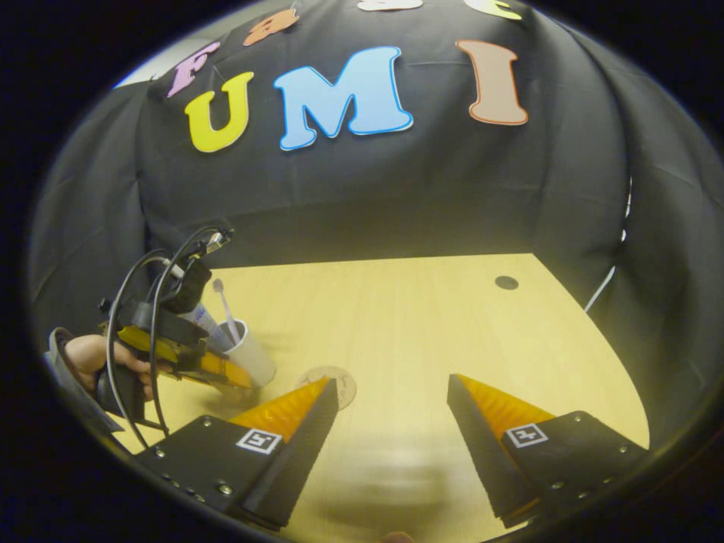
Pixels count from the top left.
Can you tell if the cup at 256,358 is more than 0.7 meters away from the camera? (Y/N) N.
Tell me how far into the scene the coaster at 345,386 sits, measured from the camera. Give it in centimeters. ~29.5 centimeters.
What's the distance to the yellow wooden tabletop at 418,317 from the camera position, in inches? ~16.1 inches.
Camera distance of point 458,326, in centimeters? ~37.0 centimeters.
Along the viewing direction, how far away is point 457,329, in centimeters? ~36.4 centimeters.
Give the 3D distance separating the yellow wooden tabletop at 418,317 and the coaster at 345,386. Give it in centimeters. ~18.9 centimeters.
